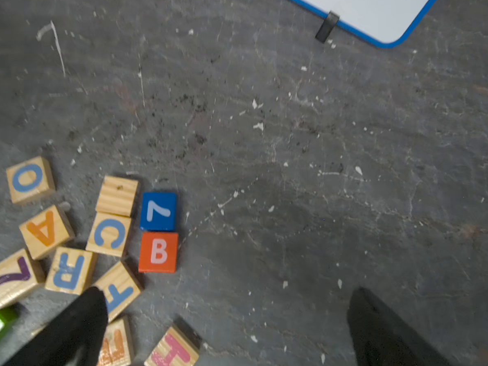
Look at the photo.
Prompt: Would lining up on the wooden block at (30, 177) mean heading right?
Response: No

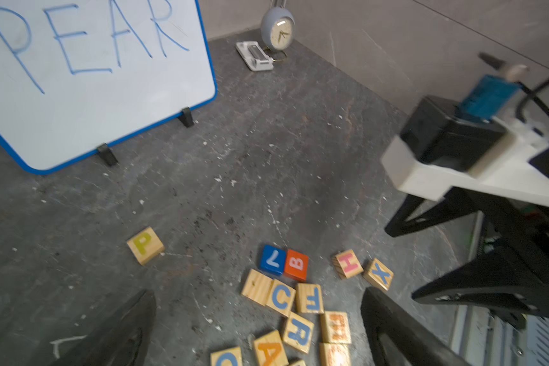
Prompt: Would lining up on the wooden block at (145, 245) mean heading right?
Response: No

